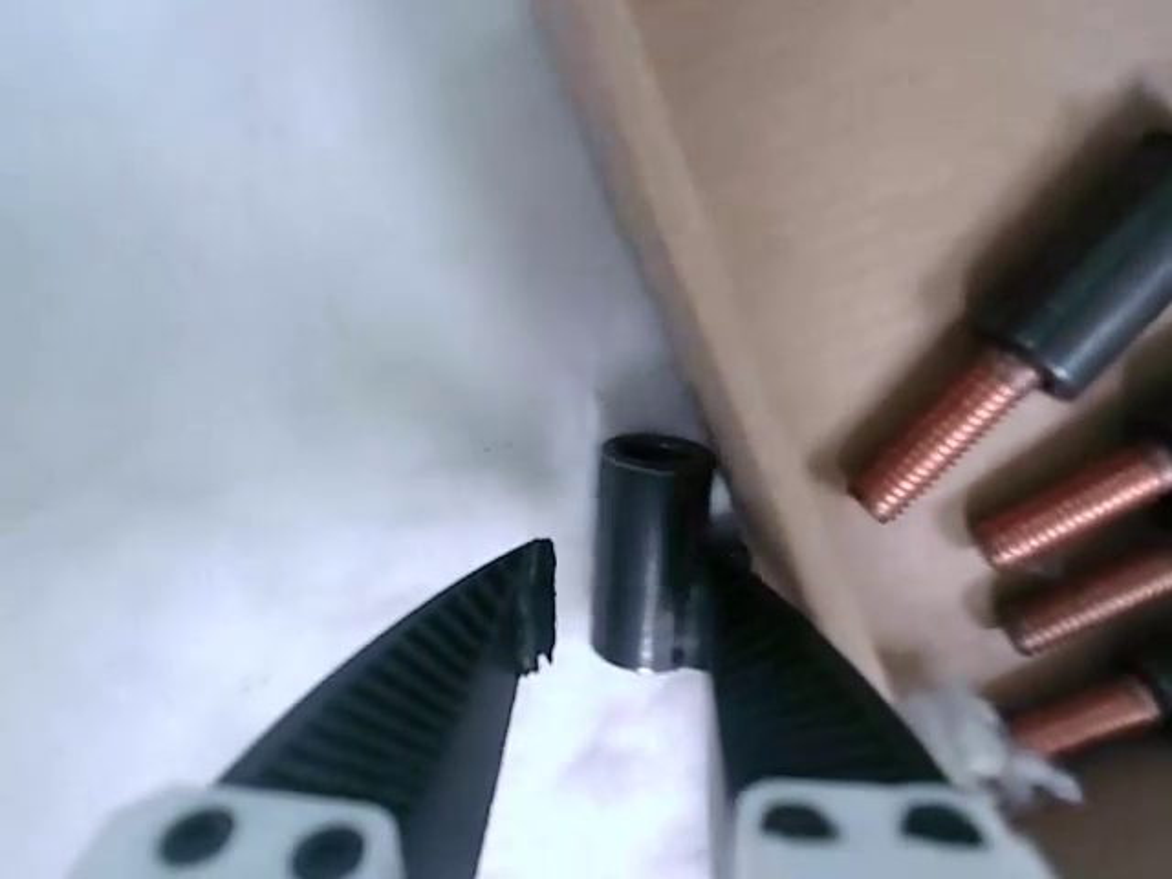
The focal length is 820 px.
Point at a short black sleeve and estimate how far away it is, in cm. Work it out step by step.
Location: (651, 550)
Endpoints: (648, 669), (657, 434)
Apparent span = √((657 − 648)² + (669 − 434)²) = 235 px
Real span ≈ 3.3 cm
Depth = focal length × real span ÷ apparent span = 820 × 3.3 ÷ 235 = 11.5 cm
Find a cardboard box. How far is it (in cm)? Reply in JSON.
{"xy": [733, 238], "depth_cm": 11.2}
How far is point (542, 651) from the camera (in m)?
0.12
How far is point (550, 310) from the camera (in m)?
0.11
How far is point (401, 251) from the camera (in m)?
0.11
